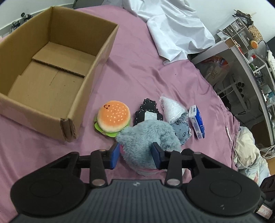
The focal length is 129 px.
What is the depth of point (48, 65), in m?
0.191
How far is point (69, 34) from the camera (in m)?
0.199
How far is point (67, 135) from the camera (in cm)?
12.0
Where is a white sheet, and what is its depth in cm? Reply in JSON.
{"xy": [173, 27], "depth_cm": 51.4}
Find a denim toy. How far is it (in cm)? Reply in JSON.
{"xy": [183, 130], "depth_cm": 24.6}
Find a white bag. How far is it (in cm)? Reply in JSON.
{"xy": [172, 109], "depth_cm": 26.6}
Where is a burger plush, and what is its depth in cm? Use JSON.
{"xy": [112, 118], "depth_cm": 18.6}
